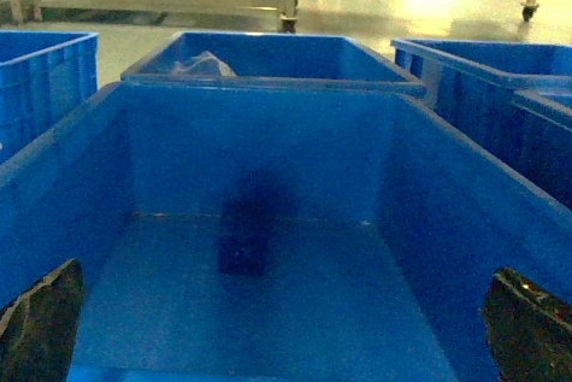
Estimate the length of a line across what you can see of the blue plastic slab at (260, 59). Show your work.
Real size ≈ 34.3 cm
Edges: (148, 54), (397, 67)
Apparent size = √((397 - 148)² + (67 - 54)²) = 249 px
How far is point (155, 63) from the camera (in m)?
0.663
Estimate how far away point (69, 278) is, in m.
0.095
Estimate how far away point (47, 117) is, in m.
0.745
